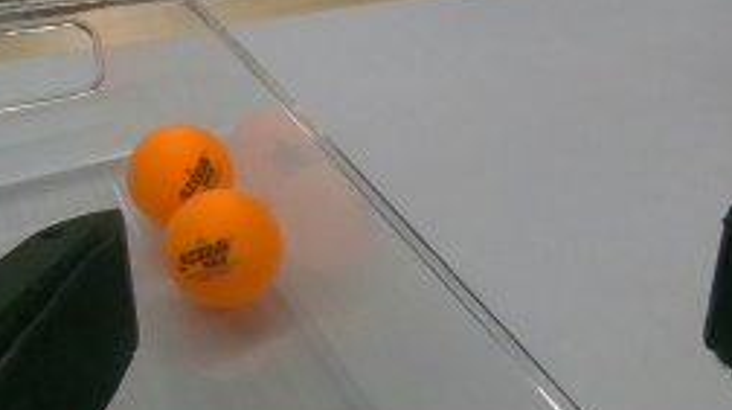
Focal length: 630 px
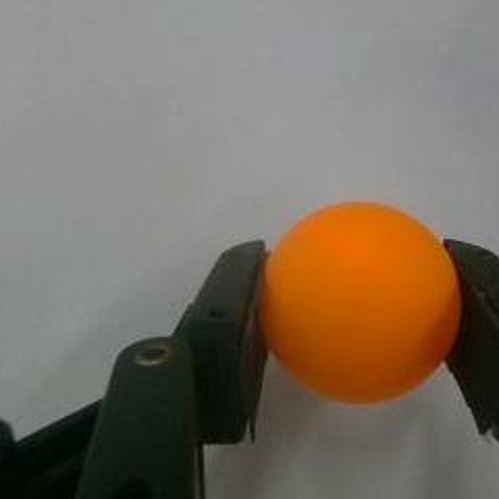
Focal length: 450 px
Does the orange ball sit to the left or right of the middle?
right
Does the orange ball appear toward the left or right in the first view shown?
left
